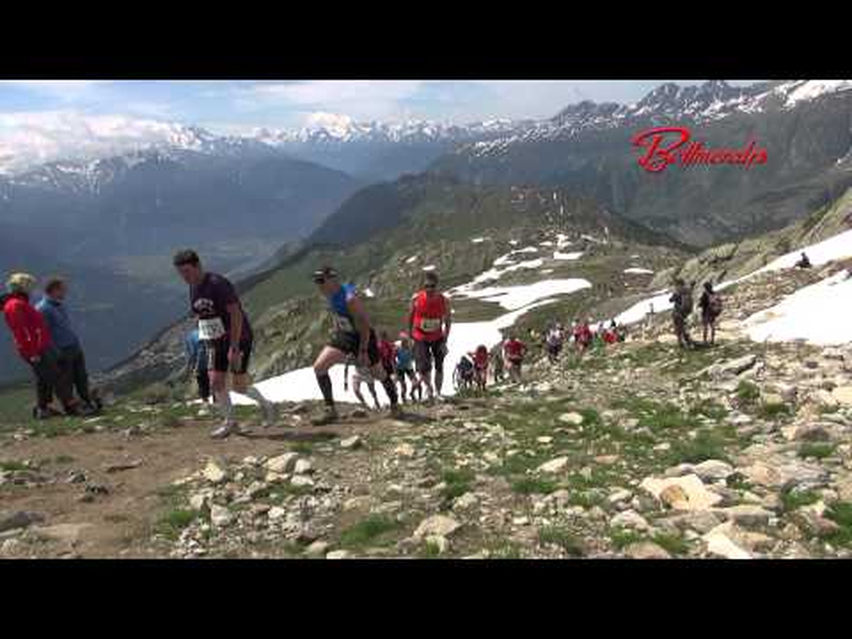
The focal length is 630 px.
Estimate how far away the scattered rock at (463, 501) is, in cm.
815.6
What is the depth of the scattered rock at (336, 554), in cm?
675.8
